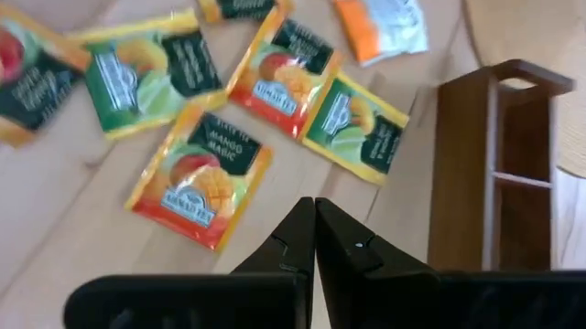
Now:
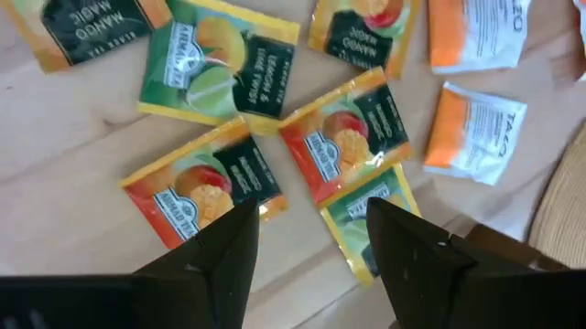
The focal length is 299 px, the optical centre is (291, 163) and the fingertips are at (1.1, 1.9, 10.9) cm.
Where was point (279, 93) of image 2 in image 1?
[209, 68]
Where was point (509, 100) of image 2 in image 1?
out of view
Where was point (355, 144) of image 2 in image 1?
[294, 74]
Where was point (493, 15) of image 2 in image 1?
out of view
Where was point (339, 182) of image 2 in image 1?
[302, 111]
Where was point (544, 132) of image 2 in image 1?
out of view
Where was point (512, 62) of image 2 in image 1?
out of view
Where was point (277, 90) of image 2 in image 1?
[207, 66]
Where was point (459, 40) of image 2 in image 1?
out of view
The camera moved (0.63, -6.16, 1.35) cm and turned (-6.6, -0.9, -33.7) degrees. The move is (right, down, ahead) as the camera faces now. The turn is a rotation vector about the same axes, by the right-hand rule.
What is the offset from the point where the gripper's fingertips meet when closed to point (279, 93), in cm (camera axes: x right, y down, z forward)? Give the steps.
Match in image 1: (209, 68)
Lens distortion: small
Without the rotation = (209, 68) rotated by (6.6, 0.9, 33.7) degrees = (289, 0)
Parallax in y = 0 - 93 = -93 px
Pixels from centre = 0 - 163 = -163 px
Depth = (focal length · move down - pixels from centre · move ahead) / parallax = (299 · (-6.16) - (-163) · 1.35) / (-93) = (-1841.84 - (-220.05)) / (-93) = -1621.79 / (-93) = 17.4 cm
Right of the camera = (x - centre x) · depth / focal length = (279 - 291) · 17.4 / 299 = -0.7 cm
Down from the camera = (y - centre y) · depth / focal length = (93 - 163) · 17.4 / 299 = -4.1 cm
Offset = (right, down, depth) - fingertips = (-0.7, -4.1, 17.4) - (1.1, 1.9, 10.9) = (-1.8, -6.0, 6.5) cm
Between the fingers? no
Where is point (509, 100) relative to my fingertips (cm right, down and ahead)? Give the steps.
Match in image 1: out of view, so can't triangulate
Depth by eye ≈ 22.3 cm
Right of the camera ≈ 16.5 cm
Down from the camera ≈ -4.7 cm
Offset = (right, down, depth) - fingertips = (16.5, -4.7, 22.3) - (1.1, 1.9, 10.9) = (15.4, -6.6, 11.4) cm
Between the fingers? no
